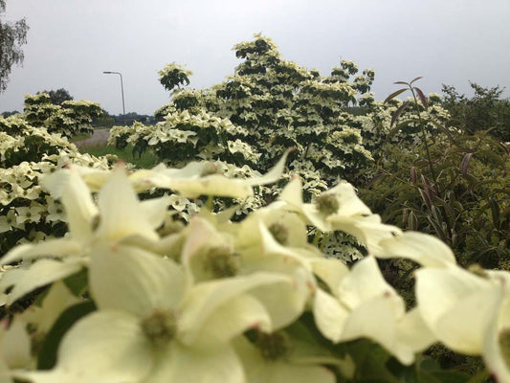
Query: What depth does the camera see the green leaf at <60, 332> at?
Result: 29.9cm
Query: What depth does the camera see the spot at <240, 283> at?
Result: 29.0cm
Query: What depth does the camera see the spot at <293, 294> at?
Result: 29.4cm
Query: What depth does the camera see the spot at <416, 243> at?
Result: 30.8cm
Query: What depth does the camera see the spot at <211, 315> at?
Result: 29.2cm
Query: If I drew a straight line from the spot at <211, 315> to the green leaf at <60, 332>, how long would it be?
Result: 8.2cm
